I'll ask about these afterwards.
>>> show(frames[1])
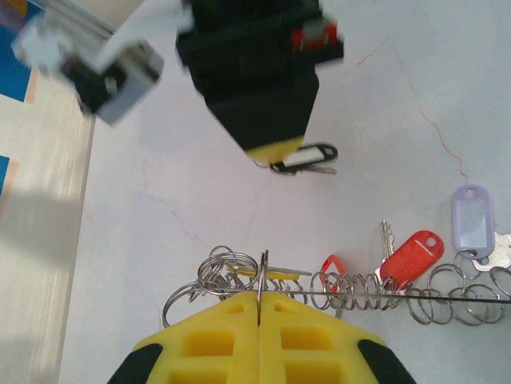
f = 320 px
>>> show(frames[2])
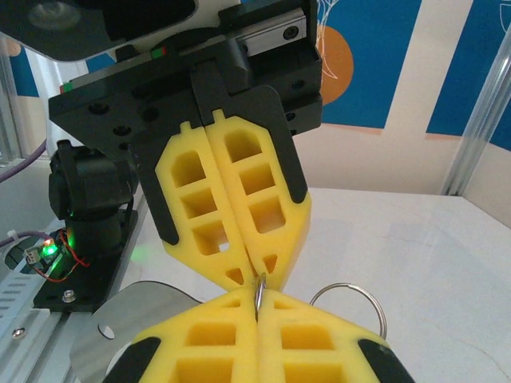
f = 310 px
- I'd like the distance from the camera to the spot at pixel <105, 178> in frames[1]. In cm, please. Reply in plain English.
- Maybe 58.5 centimeters.
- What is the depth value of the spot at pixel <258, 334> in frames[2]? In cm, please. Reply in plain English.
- Roughly 6.6 centimeters from the viewpoint.
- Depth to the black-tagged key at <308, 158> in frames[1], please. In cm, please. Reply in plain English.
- Roughly 29.2 centimeters.
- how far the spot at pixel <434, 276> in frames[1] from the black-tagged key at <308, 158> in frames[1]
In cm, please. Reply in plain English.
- That's roughly 14.1 centimeters.
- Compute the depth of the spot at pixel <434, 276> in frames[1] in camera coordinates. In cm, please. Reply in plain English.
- Close to 20.7 centimeters.
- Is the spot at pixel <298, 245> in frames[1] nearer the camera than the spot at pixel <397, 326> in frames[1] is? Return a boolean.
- false
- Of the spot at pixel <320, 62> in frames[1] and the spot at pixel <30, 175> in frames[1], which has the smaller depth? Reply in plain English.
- The spot at pixel <320, 62> in frames[1] is closer to the camera.
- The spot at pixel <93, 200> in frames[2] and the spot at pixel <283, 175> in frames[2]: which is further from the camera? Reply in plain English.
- My answer is the spot at pixel <93, 200> in frames[2].
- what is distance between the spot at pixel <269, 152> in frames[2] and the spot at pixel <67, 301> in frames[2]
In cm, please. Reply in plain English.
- 32.8 centimeters or so.
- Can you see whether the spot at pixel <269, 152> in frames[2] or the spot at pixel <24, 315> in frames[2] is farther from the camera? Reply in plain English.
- The spot at pixel <24, 315> in frames[2], by depth.
